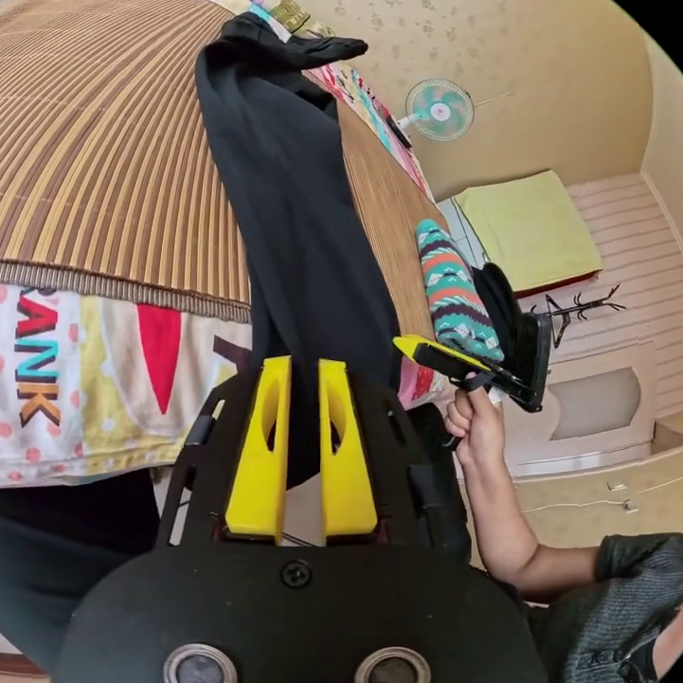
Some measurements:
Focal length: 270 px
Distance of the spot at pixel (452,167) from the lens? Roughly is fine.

153 centimetres.

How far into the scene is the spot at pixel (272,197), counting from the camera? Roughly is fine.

22 centimetres.

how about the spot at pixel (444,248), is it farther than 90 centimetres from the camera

No.

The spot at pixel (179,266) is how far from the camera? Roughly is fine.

15 centimetres.

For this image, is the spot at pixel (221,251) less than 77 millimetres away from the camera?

No.

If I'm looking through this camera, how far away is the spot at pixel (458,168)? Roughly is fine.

154 centimetres.

